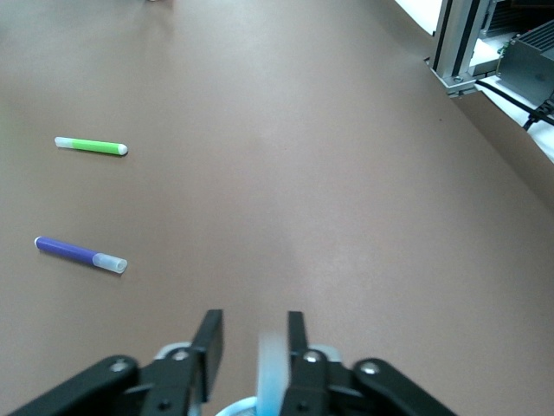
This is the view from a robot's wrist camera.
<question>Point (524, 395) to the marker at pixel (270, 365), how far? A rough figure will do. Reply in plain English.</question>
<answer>The marker at pixel (270, 365) lies at a distance from point (524, 395) of about 8 inches.</answer>
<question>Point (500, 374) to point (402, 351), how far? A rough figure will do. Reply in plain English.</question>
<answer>Point (402, 351) lies at a distance from point (500, 374) of about 3 inches.</answer>
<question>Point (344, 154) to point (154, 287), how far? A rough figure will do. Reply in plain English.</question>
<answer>Point (154, 287) lies at a distance from point (344, 154) of about 10 inches.</answer>
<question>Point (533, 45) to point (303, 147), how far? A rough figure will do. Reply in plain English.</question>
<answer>Point (303, 147) lies at a distance from point (533, 45) of about 12 inches.</answer>
